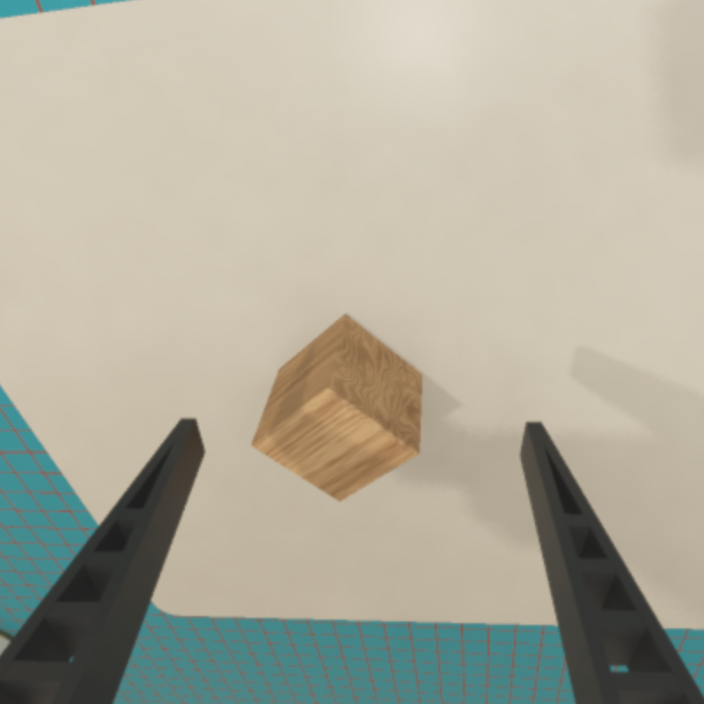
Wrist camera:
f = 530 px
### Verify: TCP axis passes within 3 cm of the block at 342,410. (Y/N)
Y.

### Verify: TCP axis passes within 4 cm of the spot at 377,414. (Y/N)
Y.

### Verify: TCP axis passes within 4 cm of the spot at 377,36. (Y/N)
N.

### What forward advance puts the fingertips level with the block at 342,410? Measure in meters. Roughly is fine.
Looks like 0.02 m.

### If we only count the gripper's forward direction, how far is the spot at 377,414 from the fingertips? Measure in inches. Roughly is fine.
I'd say 1 in.

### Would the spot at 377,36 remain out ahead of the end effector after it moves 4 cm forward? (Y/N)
Y.

